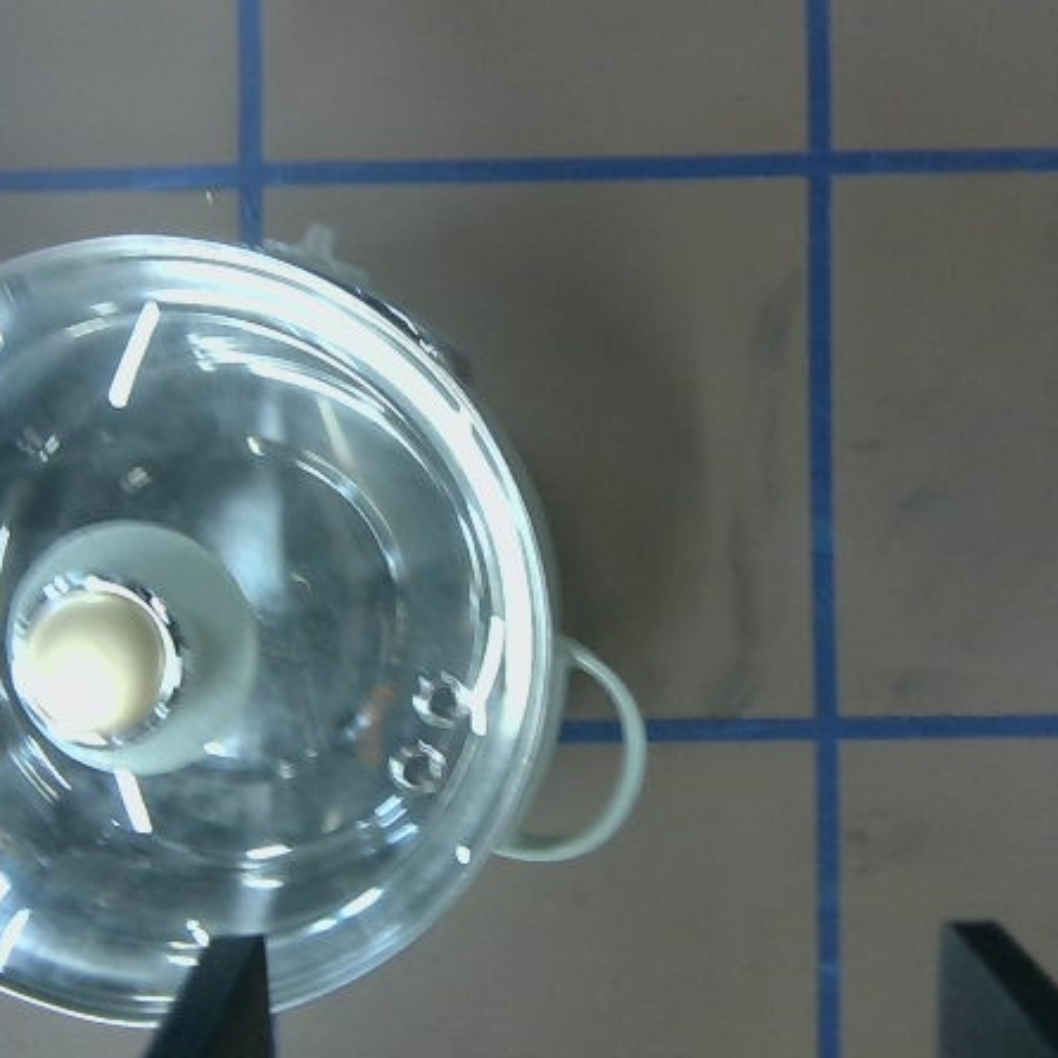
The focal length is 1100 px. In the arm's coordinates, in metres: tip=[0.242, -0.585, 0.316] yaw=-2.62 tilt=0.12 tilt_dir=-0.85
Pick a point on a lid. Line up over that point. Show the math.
Lid: at (167, 629)
Going straight down, the gripper lands at: (562, 700)
Offset right in the picture ≈ -0.109 m
Offset up in the picture ≈ 0.042 m
Picture right, in the arm's axes = (cos(yaw), sin(yaw)) = (cos(-2.62), sin(-2.62)) = (-0.867, -0.498)
Picture up, in the arm's axes = (-sin(yaw), cos(yaw)) = (0.498, -0.867)
Move = offset right · picture right + offset up · picture up = -0.109 · (-0.867, -0.498) + 0.042 · (0.498, -0.867) = (0.115, 0.018) m
New position = tip + move = (0.242, -0.585) + (0.115, 0.018) = (0.357, -0.567) m
Length of the move = √(0.115² + 0.018²) = 0.116 m
Lined up to begin with (within 0.02 m)? 0.116 ≥ 0.02, so no
